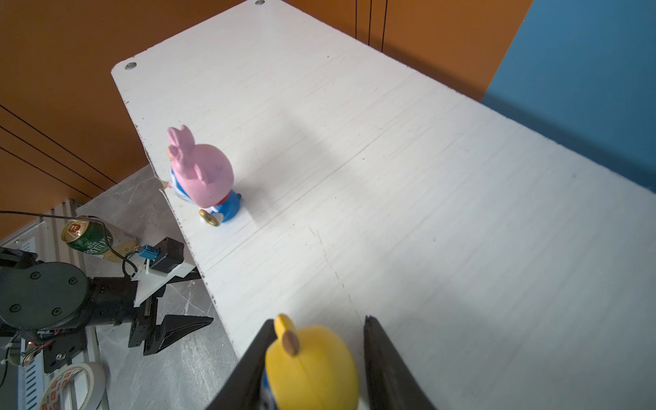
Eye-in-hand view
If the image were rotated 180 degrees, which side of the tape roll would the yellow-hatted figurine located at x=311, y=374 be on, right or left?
Left.
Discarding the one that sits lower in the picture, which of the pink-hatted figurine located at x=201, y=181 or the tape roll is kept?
The pink-hatted figurine.
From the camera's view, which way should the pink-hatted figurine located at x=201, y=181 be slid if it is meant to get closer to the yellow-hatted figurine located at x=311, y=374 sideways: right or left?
Right.
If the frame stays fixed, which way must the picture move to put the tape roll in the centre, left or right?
Right.
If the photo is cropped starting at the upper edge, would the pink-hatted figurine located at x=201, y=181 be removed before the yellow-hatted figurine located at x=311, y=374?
Yes.
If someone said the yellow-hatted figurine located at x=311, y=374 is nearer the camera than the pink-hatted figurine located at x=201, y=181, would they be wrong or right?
Right.
